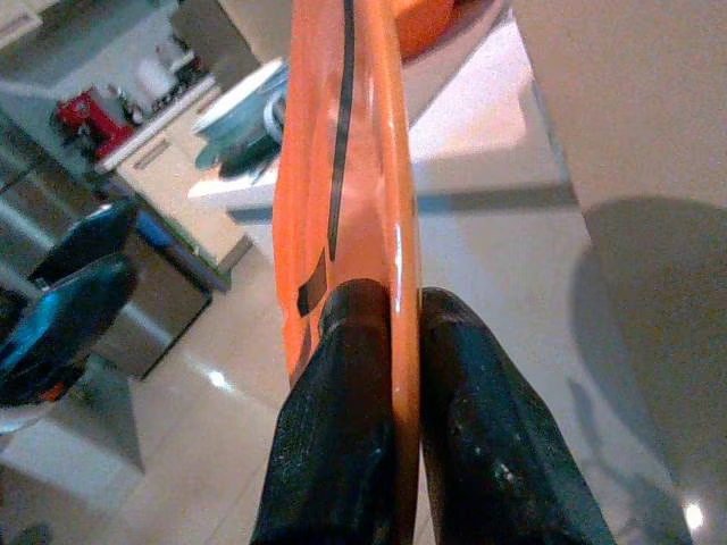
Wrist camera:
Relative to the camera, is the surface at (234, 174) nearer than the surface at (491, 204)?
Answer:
no
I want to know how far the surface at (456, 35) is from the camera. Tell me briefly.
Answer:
Approximately 51.2 centimeters.
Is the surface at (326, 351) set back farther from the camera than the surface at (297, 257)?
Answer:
no
